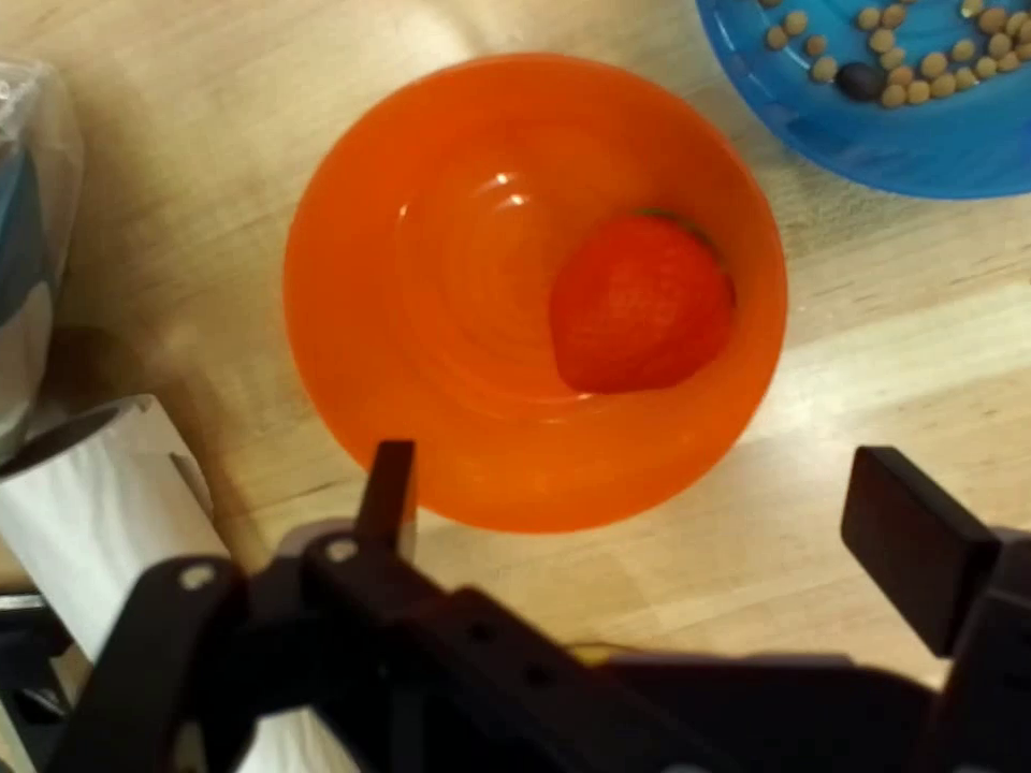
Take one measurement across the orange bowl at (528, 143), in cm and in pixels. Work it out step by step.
Physical size: about 11.9 cm
Edge pixels: (534, 55), (534, 531)
Size in pixels = 531 - 55 = 476 px
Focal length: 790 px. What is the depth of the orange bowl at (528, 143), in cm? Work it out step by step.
Distance = focal length * physical size / size in pixels = 790 * 11.9 / 476 = 19.8 cm
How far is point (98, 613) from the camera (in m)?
0.241
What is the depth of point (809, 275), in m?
0.223
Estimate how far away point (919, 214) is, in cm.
21.2
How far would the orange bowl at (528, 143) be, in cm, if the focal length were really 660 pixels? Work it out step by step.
Distance = focal length * physical size / size in pixels = 660 * 11.9 / 476 = 16.5 cm
